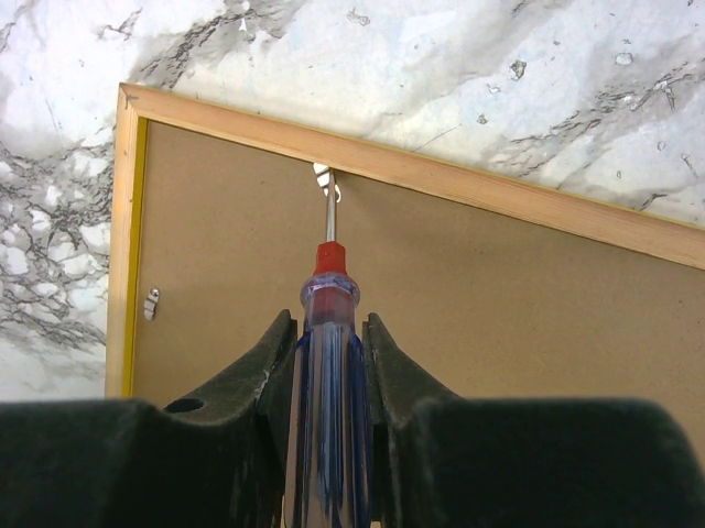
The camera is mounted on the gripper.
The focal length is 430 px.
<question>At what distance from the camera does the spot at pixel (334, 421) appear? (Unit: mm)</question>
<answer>Looks like 104mm.</answer>
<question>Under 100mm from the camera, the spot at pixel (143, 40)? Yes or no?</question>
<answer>no</answer>
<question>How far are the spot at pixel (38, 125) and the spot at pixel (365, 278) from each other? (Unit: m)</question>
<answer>Just about 0.240m.</answer>
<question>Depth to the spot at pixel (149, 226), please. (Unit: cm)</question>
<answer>Roughly 25.8cm from the viewpoint.</answer>
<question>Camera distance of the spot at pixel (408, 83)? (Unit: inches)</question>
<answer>8.1in from the camera.</answer>
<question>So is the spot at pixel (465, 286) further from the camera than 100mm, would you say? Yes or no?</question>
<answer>yes</answer>
